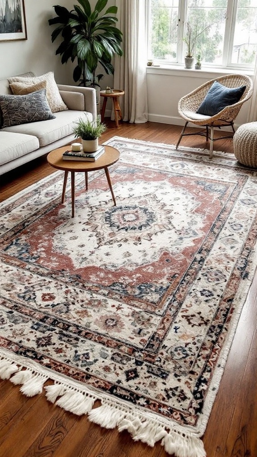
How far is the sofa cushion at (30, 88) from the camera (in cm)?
432.8
